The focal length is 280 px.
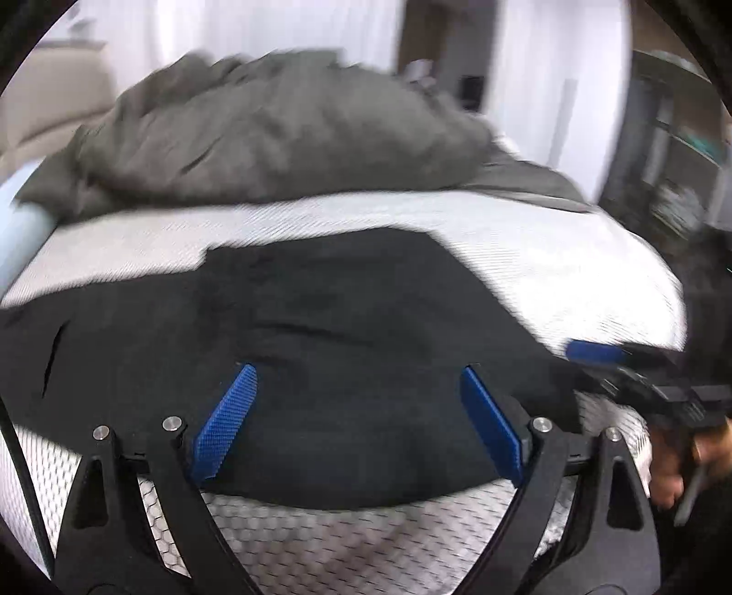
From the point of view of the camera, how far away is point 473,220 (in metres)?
0.54

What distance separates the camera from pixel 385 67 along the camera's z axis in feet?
4.39

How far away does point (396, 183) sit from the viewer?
0.59 m

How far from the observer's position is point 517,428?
7.1 centimetres

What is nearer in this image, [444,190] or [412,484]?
[412,484]

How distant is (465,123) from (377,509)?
81.6 cm

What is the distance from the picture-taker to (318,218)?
477 millimetres

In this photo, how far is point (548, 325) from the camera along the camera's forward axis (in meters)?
0.36

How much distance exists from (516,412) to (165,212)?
2.043ft

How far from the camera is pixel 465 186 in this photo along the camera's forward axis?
660 mm

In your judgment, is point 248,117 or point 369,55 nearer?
point 248,117

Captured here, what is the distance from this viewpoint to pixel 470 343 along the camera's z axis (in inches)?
10.26

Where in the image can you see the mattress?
[571, 270]

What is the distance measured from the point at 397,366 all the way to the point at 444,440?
7.4 cm

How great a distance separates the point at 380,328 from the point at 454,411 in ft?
0.33

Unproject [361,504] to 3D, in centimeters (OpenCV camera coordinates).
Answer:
(0.1, 13.8, 14.9)

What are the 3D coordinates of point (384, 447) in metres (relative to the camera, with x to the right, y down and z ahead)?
(0.017, 0.109, 0.179)

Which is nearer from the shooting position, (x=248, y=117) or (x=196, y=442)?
(x=196, y=442)
